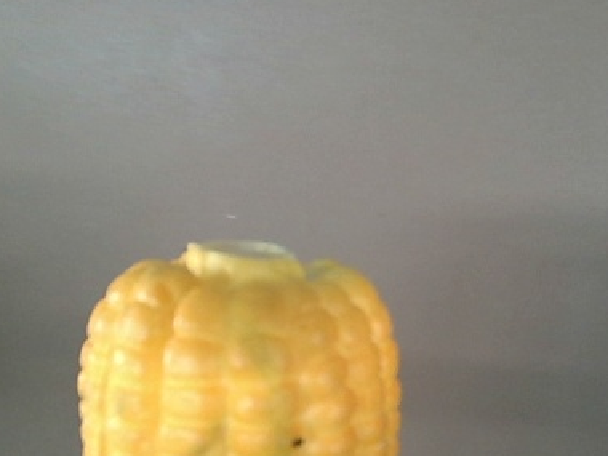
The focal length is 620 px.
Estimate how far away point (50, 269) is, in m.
0.369
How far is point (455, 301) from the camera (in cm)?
32.9
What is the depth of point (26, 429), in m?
0.398
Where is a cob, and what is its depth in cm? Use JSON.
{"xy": [240, 373], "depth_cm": 8.1}
